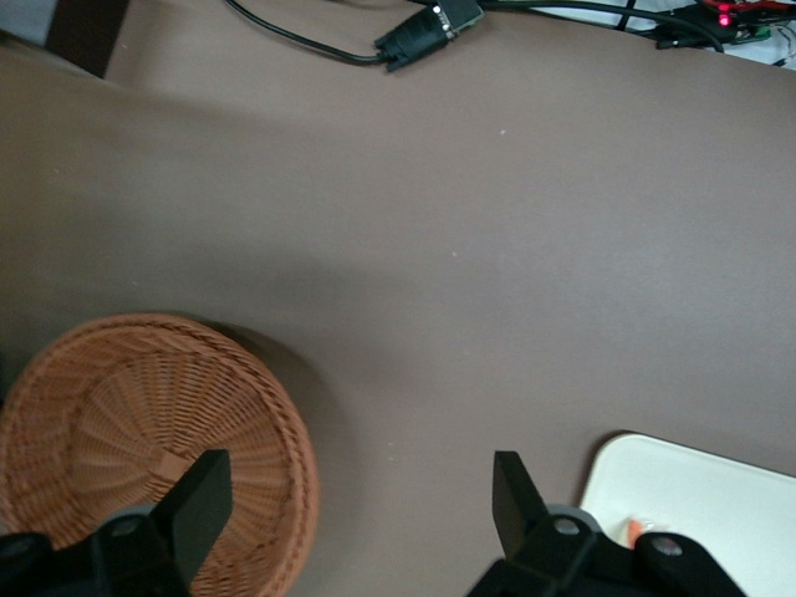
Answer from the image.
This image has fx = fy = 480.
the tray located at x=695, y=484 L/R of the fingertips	right
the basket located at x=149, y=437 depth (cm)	44.8
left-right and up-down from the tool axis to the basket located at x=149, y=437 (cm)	22.1 left, 11.7 down
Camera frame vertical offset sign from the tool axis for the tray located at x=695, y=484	down
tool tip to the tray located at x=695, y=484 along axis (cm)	23.7
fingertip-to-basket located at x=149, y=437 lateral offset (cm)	22.1 left
